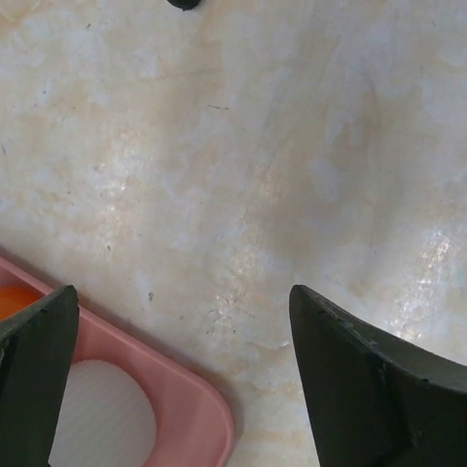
fingertips to the pink tray at [171, 390] along approach axis:
23 mm
L/R offset to the pink tray at [171, 390]:
Left: 12 mm
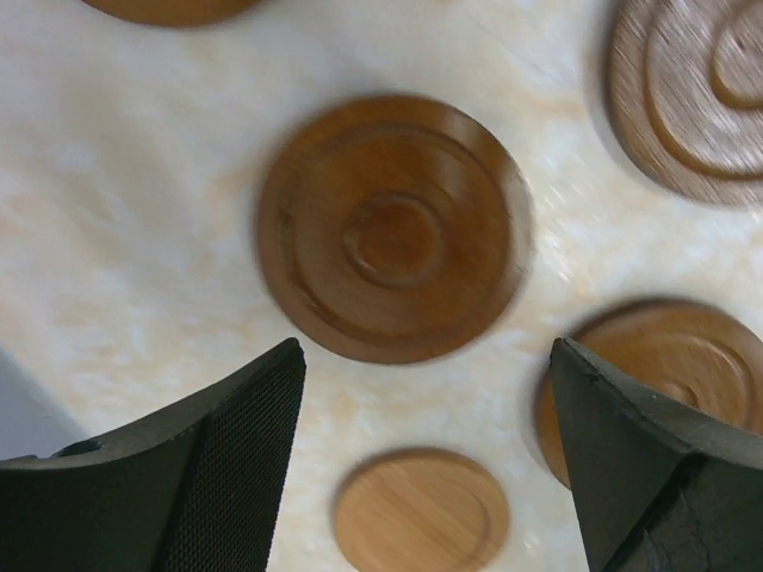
fingertips to the dark ringed coaster at [394, 227] along approach axis:
67 mm
L/R offset to the dark ringed coaster at [394, 227]:
Left: 13 mm
